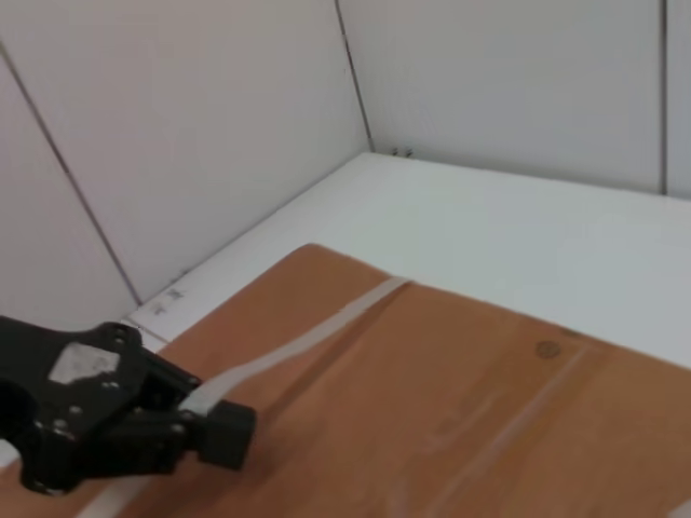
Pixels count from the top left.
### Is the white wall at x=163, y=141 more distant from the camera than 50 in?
no

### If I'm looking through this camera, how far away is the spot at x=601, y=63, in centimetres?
64.6 cm

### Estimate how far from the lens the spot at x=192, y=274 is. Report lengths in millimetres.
816 mm

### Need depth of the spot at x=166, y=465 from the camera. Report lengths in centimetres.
36.8 cm

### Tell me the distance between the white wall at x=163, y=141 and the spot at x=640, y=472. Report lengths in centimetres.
59.7 cm

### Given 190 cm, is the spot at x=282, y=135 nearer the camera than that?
yes

